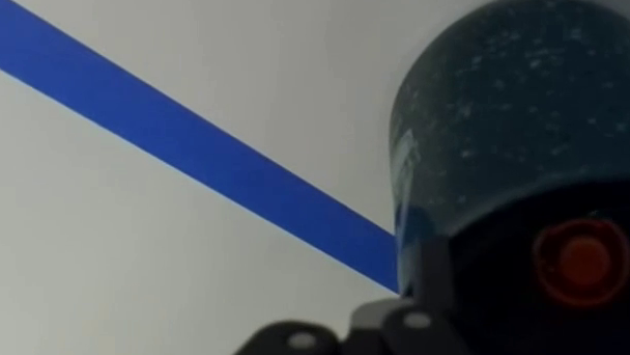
- How far is the point at (245, 257) from where the picture was taken, in centimetres? Leave out the unit.
= 30.5
- I'd like the distance from the camera to the point at (120, 9). Use centimetres. Leave out the unit.
= 23.7
- Along the viewing direction, how far away is the point at (289, 291), in centimetres? Leave out the unit.
= 31.8
- What distance is the point at (6, 63) from the camera at, in centimetres? Leave out the unit.
= 25.0
- Along the viewing direction, how far away is the point at (187, 90), in centimetres? Leave out the unit.
= 25.5
- Let me know the depth of the point at (313, 96). Use centimetres. Leave out the unit.
= 25.6
